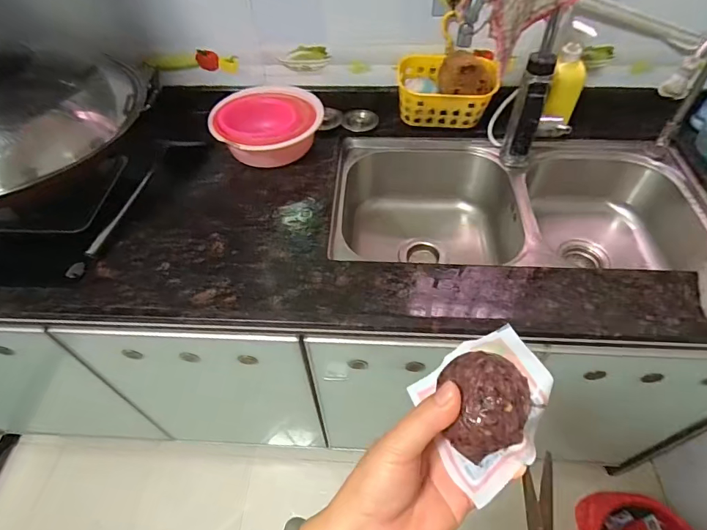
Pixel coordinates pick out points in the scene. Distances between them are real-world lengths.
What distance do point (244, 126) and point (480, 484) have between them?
2.581 feet

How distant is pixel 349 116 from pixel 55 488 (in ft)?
4.242

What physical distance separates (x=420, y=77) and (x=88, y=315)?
2.573 ft

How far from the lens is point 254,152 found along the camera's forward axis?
0.850 metres

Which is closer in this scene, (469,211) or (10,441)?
(469,211)

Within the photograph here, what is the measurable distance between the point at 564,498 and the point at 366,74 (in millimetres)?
1418

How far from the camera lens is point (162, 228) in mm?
761

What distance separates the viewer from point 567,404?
55.27 inches

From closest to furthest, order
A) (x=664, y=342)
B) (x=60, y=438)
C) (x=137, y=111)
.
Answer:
(x=664, y=342)
(x=137, y=111)
(x=60, y=438)

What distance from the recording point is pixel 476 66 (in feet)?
2.731

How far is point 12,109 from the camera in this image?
61.7 centimetres

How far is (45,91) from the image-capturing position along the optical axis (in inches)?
27.24

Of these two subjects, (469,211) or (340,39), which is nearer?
(340,39)

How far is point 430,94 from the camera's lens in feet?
2.852

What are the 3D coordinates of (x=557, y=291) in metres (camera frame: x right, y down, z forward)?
(0.324, 0.042, 0.666)

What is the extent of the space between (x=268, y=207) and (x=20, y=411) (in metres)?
1.132

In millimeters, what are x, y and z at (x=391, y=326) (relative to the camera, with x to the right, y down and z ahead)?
(58, 93, 637)

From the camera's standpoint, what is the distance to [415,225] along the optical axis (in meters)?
1.047

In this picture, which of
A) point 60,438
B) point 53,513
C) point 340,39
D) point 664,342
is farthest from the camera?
point 60,438

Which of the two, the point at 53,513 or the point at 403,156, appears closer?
the point at 403,156

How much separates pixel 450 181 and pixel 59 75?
819 millimetres

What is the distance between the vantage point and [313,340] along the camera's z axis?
0.715 m

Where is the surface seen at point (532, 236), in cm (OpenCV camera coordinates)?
(34.5, -5.4, 80.8)
